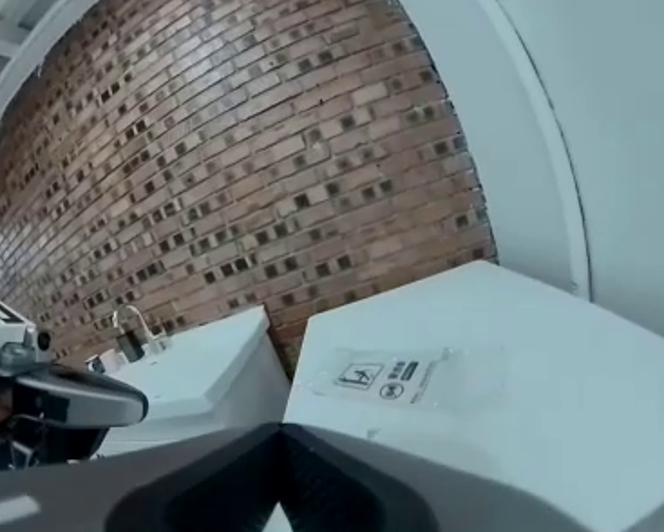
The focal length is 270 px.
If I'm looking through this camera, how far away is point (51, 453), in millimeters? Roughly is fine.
128 millimetres
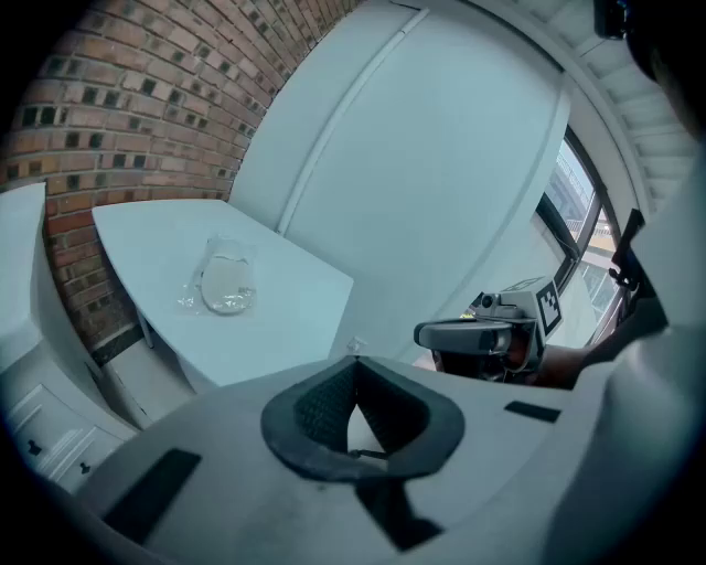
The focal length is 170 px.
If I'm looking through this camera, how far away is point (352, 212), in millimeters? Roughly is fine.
704 millimetres
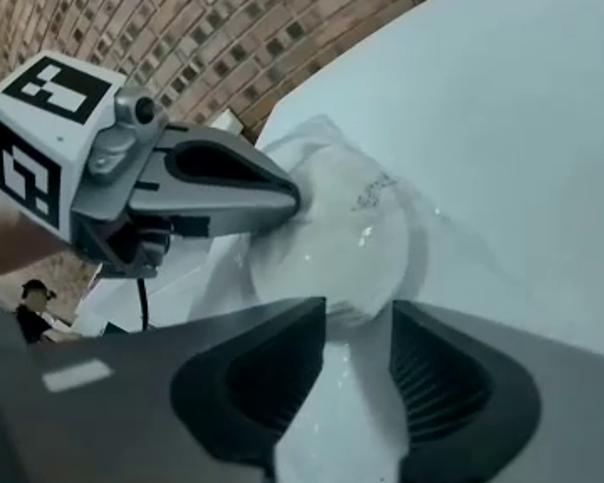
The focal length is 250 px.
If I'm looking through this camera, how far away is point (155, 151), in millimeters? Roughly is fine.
162 millimetres
